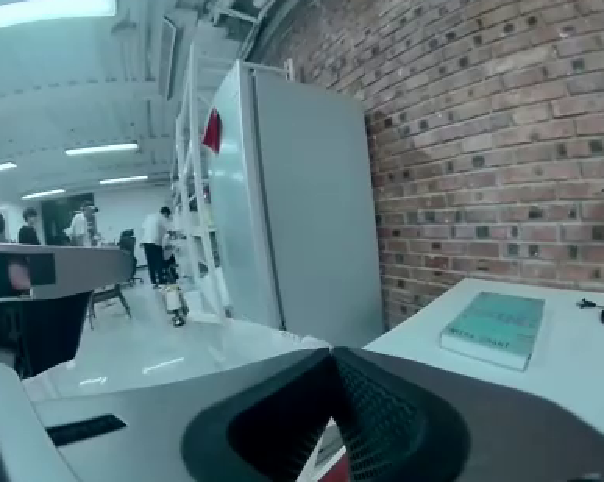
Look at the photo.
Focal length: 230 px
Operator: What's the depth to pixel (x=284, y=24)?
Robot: 1377 millimeters
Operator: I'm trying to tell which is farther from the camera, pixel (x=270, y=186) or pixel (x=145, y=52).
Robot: pixel (x=145, y=52)
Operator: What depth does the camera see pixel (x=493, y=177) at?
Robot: 575 millimeters
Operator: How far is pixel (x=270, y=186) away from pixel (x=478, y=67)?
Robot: 780 millimeters
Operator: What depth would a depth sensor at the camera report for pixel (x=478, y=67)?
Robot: 518 millimeters
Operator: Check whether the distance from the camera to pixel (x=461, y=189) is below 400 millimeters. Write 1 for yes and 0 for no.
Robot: 0
